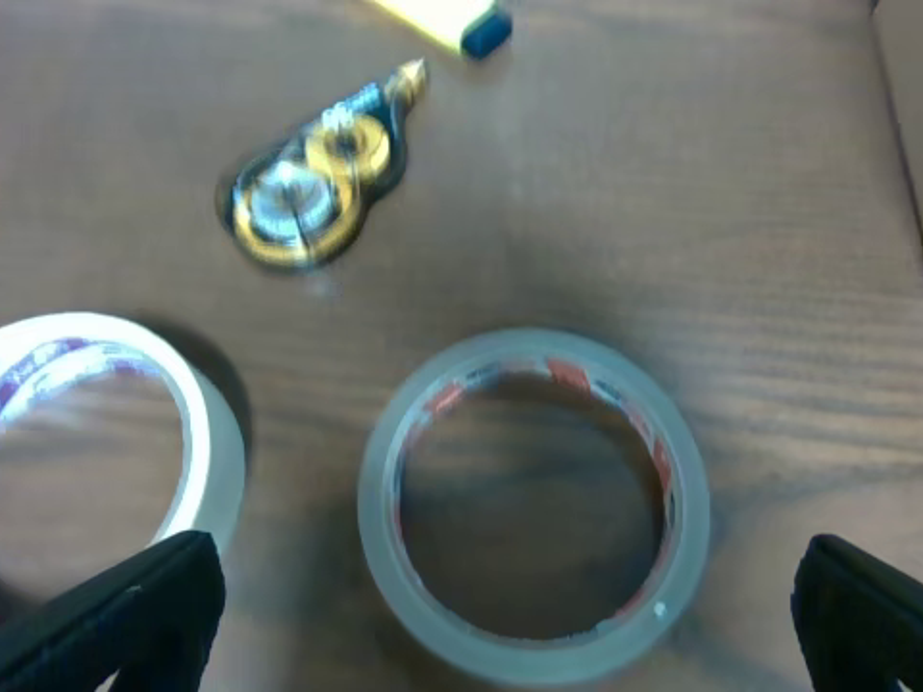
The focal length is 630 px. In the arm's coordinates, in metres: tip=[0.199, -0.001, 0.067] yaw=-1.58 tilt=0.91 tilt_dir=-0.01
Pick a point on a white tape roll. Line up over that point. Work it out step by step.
White tape roll: at (47, 352)
Spot straight below the gripper: (497, 604)
Gap right in the image ≈ -0.132 m
Gap up in the image ≈ 0.065 m
Image right, in the arm's axes = (cos(yaw), sin(yaw)) = (cos(-1.58), sin(-1.58)) = (-0.009, -1.000)
Image up, in the arm's axes = (-sin(yaw), cos(yaw)) = (1.000, -0.009)
Move = gap right × image right + gap up × image up = -0.132 × (-0.009, -1.000) + 0.065 × (1.000, -0.009) = (0.066, 0.131) m
Target = tip + move = (0.199, -0.001) + (0.066, 0.131) = (0.265, 0.130) m
Length of the move = √(0.066² + 0.131²) = 0.147 m
Lined up before the move (within 0.02 m)? 0.147 ≥ 0.02, so no
